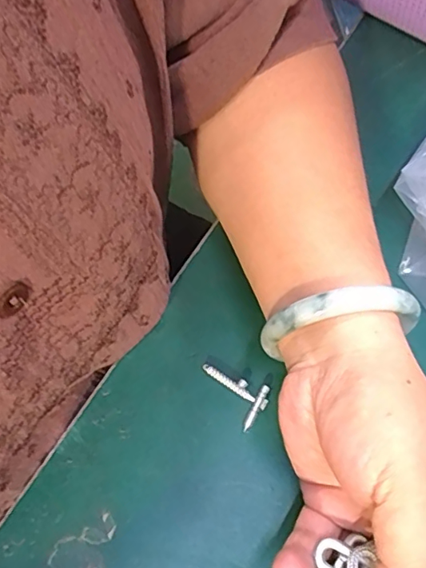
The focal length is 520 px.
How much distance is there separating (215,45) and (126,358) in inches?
6.19

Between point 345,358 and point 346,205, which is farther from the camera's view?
point 346,205

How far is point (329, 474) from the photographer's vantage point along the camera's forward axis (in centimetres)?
21.0

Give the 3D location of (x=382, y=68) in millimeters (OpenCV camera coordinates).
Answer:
(115, -145, 358)

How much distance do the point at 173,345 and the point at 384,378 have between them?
0.410ft

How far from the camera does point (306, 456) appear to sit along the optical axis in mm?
212

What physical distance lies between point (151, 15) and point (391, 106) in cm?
19.1

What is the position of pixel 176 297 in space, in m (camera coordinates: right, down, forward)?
(-0.020, 0.008, 0.288)

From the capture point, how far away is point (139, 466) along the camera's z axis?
0.251 metres

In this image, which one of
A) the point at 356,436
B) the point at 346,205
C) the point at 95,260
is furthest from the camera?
the point at 346,205

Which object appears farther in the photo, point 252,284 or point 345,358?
point 252,284

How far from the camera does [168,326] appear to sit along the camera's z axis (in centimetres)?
28.3

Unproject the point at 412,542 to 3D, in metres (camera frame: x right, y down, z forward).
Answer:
(0.065, 0.084, 0.163)

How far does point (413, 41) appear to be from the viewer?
365 millimetres

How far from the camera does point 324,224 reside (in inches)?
8.99

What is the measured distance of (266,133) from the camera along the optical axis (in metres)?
0.252

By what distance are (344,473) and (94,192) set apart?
0.136 m

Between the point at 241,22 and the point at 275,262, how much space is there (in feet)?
0.355

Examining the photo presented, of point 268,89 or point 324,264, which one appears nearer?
point 324,264

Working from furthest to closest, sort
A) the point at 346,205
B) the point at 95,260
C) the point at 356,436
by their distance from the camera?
the point at 346,205 > the point at 95,260 > the point at 356,436

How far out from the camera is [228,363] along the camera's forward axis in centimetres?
27.3

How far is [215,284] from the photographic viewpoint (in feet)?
0.957

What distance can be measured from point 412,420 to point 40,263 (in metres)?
0.142
